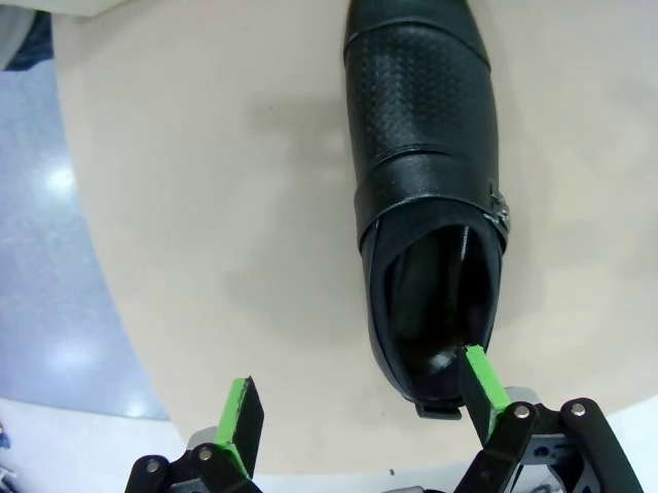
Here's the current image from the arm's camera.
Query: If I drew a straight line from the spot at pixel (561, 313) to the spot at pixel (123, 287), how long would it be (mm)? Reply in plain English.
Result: About 366 mm apart.
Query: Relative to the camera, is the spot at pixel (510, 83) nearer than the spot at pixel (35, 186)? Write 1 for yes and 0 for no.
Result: 1
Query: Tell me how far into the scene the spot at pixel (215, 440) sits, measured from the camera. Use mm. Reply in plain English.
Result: Its depth is about 97 mm.
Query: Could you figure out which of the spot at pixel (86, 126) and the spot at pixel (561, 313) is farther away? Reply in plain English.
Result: The spot at pixel (561, 313) is more distant.
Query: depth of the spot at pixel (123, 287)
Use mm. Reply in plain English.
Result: Roughly 274 mm.
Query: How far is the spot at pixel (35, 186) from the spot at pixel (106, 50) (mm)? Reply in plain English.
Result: Roughly 1358 mm.
